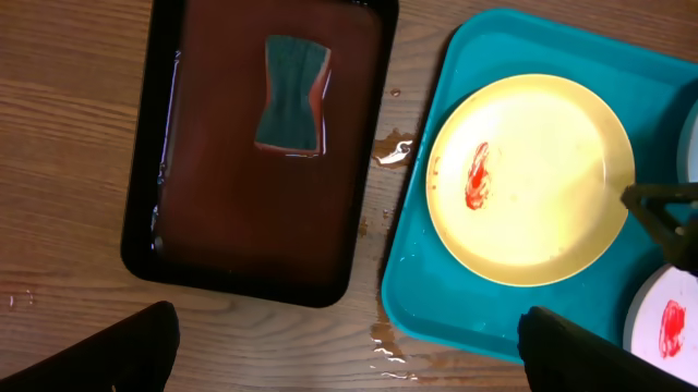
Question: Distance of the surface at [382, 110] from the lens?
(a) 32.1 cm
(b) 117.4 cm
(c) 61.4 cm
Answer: (a)

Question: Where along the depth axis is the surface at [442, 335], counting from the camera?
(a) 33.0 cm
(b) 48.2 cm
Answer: (a)

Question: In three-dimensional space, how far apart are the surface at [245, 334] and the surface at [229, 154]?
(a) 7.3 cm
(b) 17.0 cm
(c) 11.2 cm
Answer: (b)

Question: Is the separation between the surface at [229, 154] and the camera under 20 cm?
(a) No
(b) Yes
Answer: (a)

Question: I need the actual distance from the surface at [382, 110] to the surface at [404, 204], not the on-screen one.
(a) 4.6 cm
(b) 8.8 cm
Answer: (b)

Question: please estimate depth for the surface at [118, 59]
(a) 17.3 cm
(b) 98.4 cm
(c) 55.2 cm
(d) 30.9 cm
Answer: (d)

